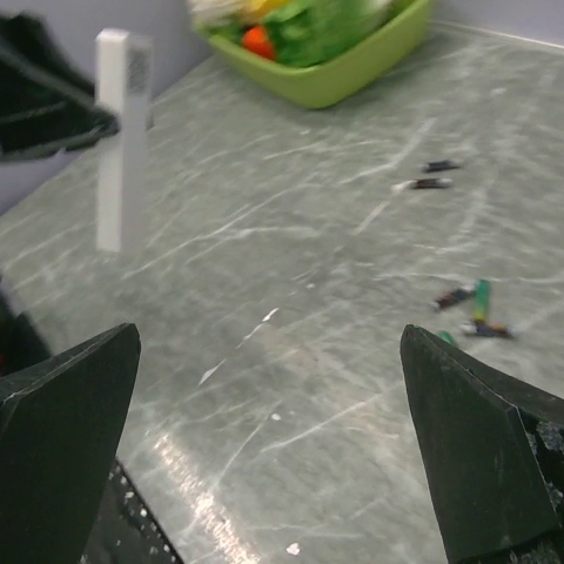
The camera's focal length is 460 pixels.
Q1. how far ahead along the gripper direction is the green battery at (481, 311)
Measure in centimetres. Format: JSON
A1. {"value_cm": 16.5}

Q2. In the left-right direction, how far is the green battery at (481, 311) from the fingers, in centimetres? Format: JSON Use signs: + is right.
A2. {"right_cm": 18.2}

